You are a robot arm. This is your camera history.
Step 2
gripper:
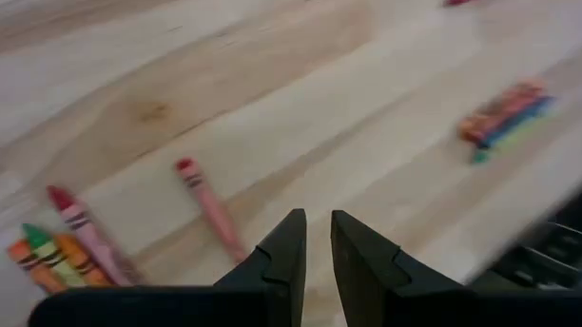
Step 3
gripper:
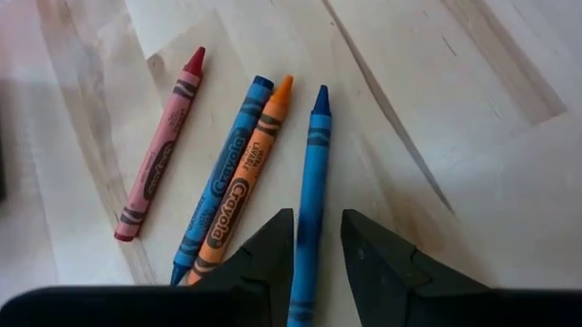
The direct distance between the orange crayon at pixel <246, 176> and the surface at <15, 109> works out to 163 millimeters.
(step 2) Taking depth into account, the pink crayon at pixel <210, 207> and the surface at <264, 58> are 92 millimeters apart.
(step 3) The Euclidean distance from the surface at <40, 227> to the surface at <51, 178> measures 27 millimeters.
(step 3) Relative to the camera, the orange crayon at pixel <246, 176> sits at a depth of 118 millimeters.
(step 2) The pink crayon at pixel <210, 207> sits 182 millimeters from the camera.
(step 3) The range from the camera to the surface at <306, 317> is 106 millimeters.
